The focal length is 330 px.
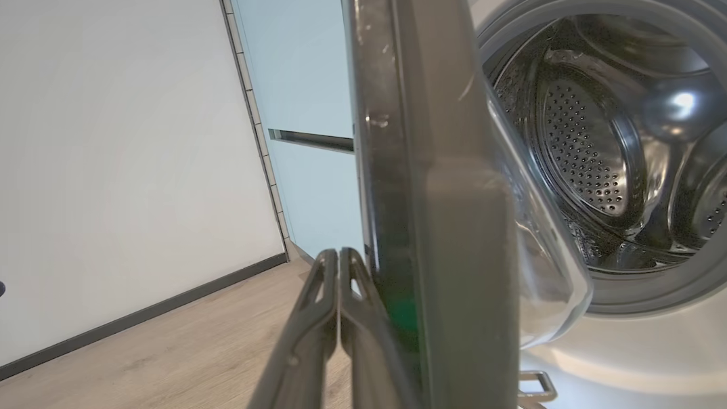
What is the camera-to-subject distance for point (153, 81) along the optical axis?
839 millimetres

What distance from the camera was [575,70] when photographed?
12.78 inches

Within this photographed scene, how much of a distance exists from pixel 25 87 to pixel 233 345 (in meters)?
0.815

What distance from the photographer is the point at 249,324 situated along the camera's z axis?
940 mm

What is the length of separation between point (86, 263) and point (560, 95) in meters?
1.145

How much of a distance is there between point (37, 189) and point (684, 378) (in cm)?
123.4

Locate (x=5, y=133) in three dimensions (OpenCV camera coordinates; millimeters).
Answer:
(-856, -174, 704)

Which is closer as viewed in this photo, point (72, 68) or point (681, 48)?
point (681, 48)

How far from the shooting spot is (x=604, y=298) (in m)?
0.361

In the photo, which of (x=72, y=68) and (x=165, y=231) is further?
(x=165, y=231)

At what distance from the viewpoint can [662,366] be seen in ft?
1.067

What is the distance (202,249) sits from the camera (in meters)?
1.038

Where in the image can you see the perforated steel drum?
[680, 101]

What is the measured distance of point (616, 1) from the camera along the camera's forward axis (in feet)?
0.877

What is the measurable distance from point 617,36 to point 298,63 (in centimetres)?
59.1

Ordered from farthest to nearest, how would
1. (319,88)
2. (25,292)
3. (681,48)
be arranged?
(25,292) > (319,88) > (681,48)

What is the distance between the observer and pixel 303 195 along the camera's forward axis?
3.187 ft

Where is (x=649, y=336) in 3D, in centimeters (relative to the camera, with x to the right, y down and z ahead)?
(28.2, 13.1, 33.1)
